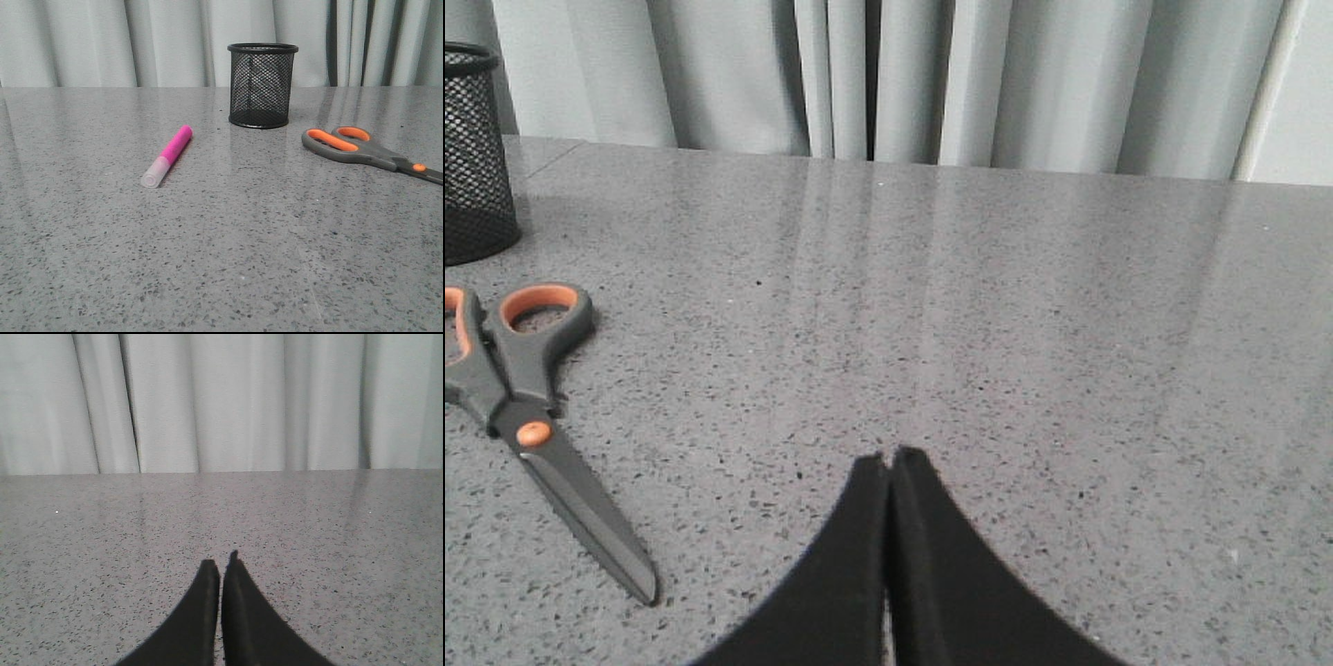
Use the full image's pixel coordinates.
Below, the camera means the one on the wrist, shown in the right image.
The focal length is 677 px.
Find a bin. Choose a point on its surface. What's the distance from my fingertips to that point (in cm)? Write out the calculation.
Where the fingertips would meet: at (897, 503), depth ~ 11.7 cm
Bin: at (472, 151), depth ~ 34.1 cm
Ahead = object depth - fingertip depth = 34.1 - 11.7 = 22.4 cm
Right of the fingertips ~ -21.1 cm
Down from the fingertips ~ -11.5 cm
Total distance = sqrt(ahead**2 + right**2 + down**2) = sqrt(22.4**2 + (-21.1)**2 + (-11.5)**2) = 32.9 cm
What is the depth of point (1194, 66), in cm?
58.5
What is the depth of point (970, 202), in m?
0.51
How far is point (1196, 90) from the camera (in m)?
0.59
